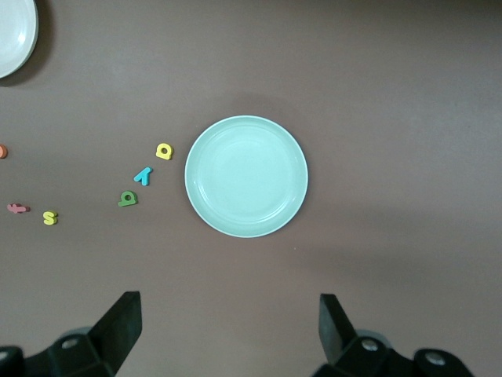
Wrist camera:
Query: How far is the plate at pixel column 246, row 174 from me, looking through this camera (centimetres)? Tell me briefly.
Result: Roughly 50.8 centimeters.
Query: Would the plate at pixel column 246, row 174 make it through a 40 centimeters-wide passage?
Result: Yes
